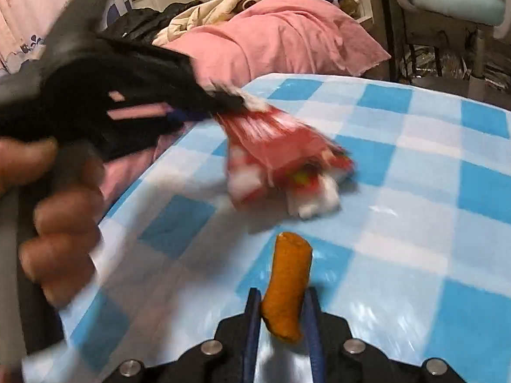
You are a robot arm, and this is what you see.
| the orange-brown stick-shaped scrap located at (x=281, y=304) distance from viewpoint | 11 centimetres |
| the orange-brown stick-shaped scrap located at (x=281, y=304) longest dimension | 5 centimetres |
